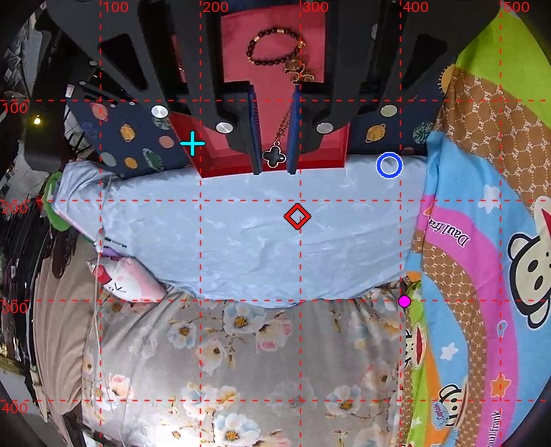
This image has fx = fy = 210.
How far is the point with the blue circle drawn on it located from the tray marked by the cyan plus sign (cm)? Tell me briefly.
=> Close to 32.5 centimeters.
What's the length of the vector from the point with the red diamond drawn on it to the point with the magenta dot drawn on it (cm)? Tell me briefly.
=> Around 71.0 centimeters, point to point.
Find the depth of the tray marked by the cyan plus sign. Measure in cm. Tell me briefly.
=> It's 30.3 centimeters away.
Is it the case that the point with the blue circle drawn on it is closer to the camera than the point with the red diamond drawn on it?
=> yes
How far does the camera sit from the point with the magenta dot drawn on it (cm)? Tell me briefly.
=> That's 76.8 centimeters.
